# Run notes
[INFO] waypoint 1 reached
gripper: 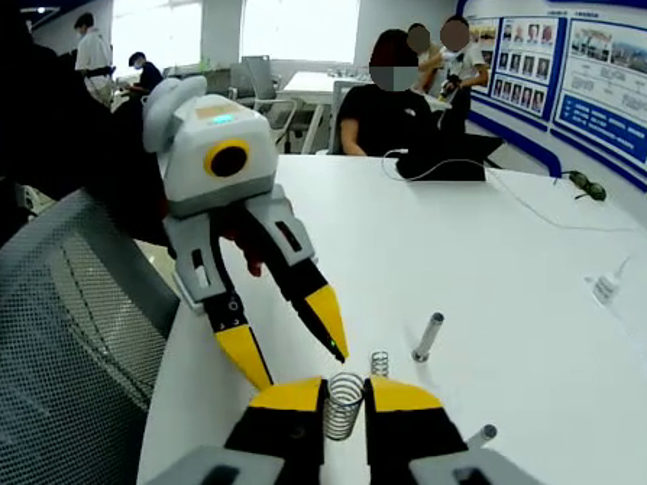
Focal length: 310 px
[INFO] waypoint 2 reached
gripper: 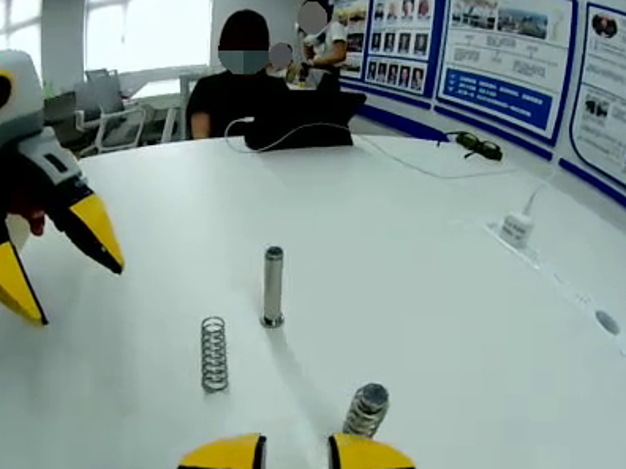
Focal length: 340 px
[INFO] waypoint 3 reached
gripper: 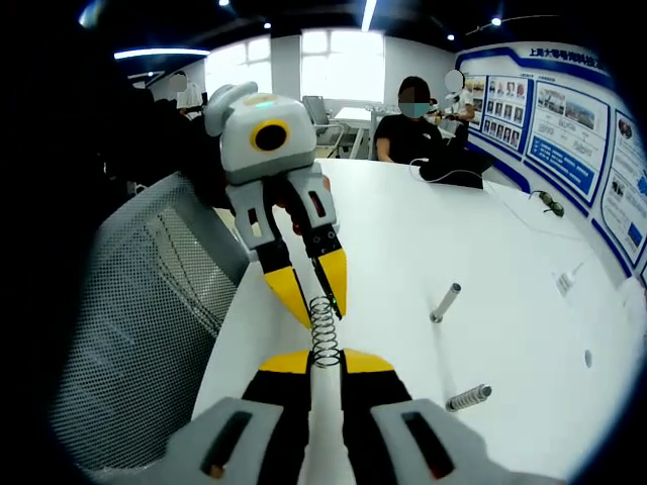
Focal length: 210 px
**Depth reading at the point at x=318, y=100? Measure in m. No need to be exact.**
2.02

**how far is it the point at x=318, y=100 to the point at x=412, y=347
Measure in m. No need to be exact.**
2.60

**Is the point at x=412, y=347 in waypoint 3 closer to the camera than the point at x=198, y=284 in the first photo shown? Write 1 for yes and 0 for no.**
0

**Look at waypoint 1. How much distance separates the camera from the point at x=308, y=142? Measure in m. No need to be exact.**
1.96

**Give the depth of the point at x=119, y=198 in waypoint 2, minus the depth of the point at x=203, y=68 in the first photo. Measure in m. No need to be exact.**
-3.35

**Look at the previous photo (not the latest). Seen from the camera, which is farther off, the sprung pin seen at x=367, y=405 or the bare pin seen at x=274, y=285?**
bare pin

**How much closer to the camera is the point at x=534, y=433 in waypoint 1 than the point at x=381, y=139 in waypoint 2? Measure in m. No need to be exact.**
0.63

